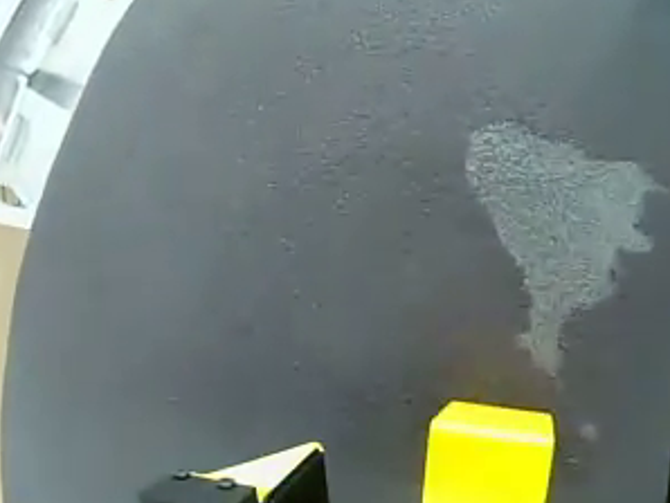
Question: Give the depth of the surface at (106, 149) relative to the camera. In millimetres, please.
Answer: 215 mm

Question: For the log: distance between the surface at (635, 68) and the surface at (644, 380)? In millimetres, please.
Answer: 101 mm

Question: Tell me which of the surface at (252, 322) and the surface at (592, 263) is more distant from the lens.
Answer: the surface at (252, 322)

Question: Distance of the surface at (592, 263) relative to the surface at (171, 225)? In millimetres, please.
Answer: 156 mm

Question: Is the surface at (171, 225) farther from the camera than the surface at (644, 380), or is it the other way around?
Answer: the surface at (171, 225)

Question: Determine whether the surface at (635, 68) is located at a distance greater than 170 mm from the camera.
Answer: no

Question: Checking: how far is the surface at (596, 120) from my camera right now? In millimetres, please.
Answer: 126 mm

